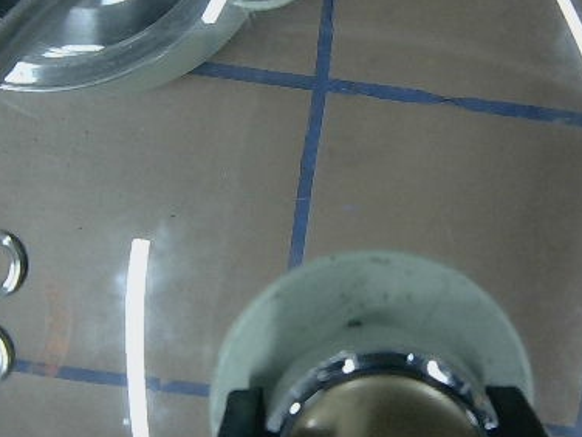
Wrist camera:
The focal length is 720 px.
camera to the surface at (384,220) distance pls
Use mm. Just the number. 522
dist the surface at (273,312) to the surface at (519,405) (mm)? Just the number. 53
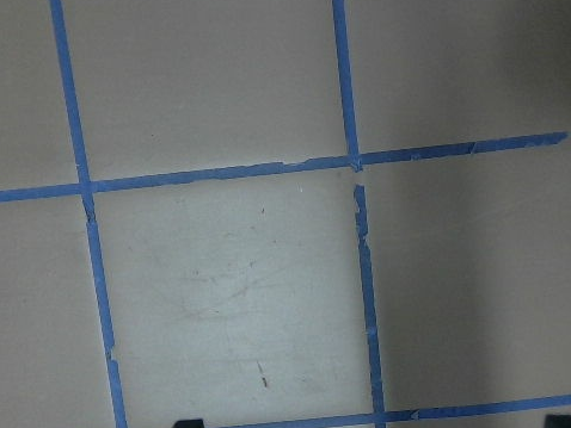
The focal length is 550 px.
camera to the surface at (496,384) distance pls
Use mm. Just the number. 485
dist the surface at (143,157) to the surface at (384,291) (mm)? Just the number. 240
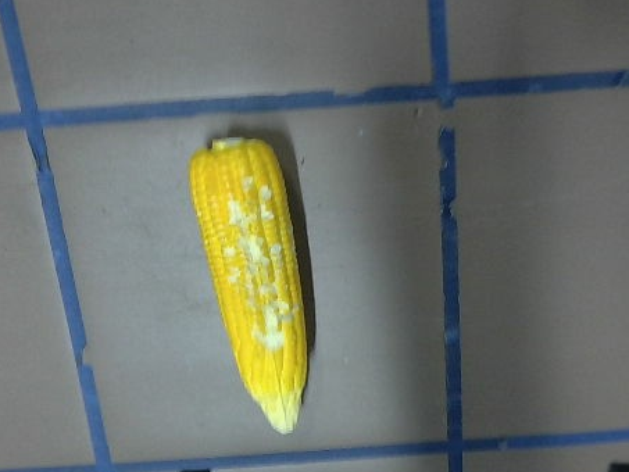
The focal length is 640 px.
camera to the surface at (440,161) distance pls
Use mm. Just the number. 378
dist the surface at (556,199) to the surface at (63,385) (mm)? Just the number. 335
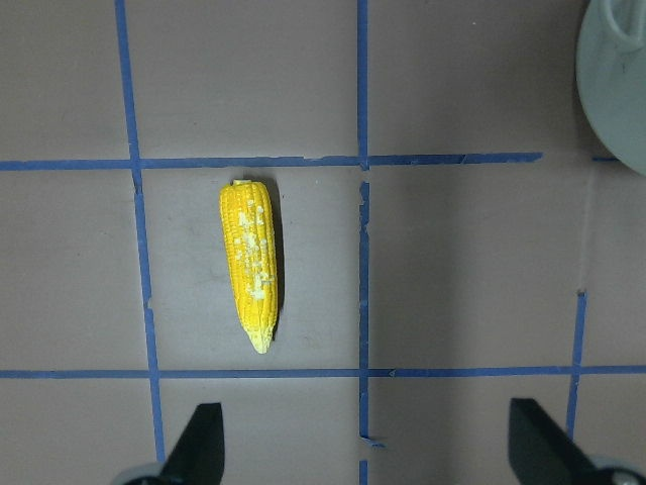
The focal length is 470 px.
camera to the surface at (250,271) distance pls
Use mm. Just the number. 461
dist the surface at (148,306) to the surface at (602,305) (mm)? Just the number. 497
